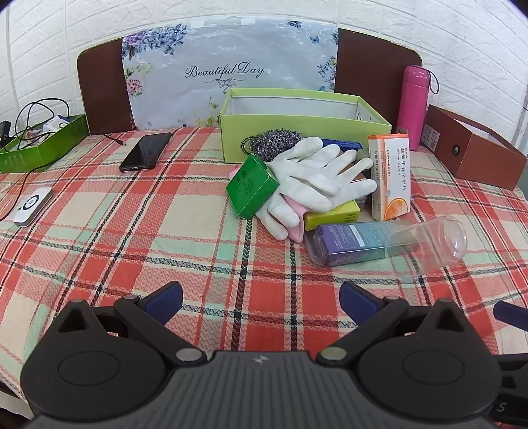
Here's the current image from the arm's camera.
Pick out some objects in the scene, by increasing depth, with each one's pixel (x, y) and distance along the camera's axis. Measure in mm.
- yellow box: [348, 212], 263 mm
- white glove: [349, 189], 268 mm
- yellow box: [390, 169], 282 mm
- white glove: [296, 169], 283 mm
- green box: [254, 183], 290 mm
- pink bottle: [416, 80], 375 mm
- black smartphone: [145, 155], 413 mm
- green box: [245, 113], 475 mm

